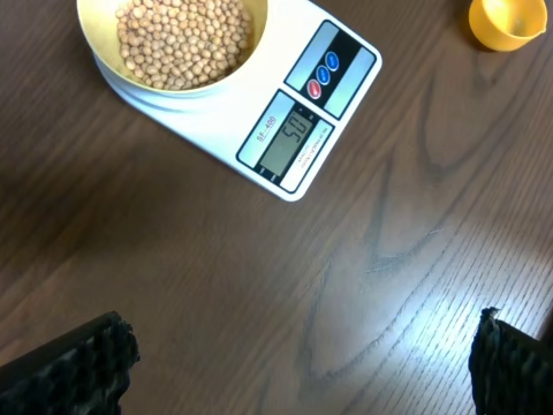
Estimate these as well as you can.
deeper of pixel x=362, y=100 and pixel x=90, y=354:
Pixel x=362, y=100
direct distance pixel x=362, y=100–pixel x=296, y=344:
215 mm
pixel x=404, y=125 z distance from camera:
325 mm
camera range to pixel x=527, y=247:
318 mm
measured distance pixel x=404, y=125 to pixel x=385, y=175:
50 mm
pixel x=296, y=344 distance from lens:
306 mm
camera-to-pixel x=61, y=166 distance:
315 mm
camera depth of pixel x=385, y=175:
320 mm
